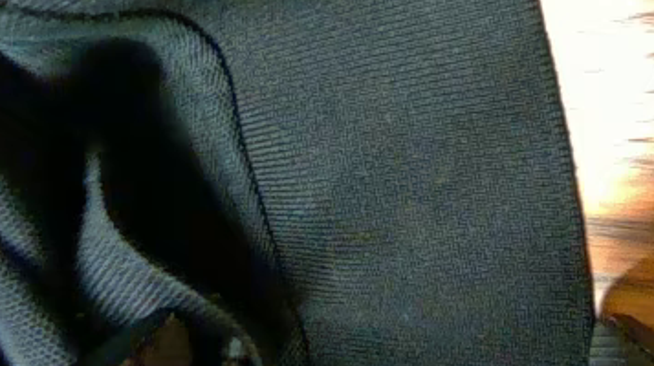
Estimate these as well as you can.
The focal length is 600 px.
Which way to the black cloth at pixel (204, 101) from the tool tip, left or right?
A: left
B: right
A: left
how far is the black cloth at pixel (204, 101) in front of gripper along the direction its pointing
0.025 metres
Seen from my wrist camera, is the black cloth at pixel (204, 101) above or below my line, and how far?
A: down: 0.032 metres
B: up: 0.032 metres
B: up: 0.032 metres
